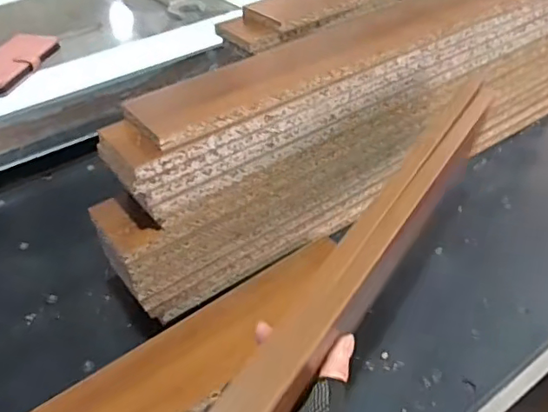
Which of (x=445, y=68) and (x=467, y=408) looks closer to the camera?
(x=467, y=408)

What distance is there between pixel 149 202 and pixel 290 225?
18.2 centimetres

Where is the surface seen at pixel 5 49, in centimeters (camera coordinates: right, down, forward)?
(-40.8, -23.8, 80.9)

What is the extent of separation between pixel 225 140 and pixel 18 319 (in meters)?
0.30

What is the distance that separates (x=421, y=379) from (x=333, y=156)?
238 millimetres

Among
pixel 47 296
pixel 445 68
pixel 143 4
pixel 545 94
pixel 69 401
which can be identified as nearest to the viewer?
pixel 69 401

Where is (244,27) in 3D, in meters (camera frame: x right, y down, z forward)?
(-0.039, -0.236, 0.718)

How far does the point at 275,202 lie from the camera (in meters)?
0.59

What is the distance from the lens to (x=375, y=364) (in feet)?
1.82

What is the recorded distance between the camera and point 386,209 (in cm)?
46.2

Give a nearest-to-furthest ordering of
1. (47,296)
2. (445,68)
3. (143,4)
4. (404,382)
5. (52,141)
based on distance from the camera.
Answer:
1. (404,382)
2. (47,296)
3. (445,68)
4. (52,141)
5. (143,4)

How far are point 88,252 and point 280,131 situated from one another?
0.29 m

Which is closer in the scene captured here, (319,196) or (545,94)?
(319,196)

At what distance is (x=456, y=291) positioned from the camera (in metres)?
0.63

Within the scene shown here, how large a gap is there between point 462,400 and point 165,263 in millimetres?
297

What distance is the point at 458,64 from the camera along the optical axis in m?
0.70

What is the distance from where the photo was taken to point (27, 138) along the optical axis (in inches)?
29.42

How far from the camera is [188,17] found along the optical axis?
0.93m

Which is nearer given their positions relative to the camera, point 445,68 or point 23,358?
point 23,358

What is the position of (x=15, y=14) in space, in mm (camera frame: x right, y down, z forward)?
(-501, -370, 1024)

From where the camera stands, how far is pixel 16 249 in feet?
2.24

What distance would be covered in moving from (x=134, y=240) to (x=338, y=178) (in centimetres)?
24.8

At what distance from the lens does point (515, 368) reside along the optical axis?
56.2 cm
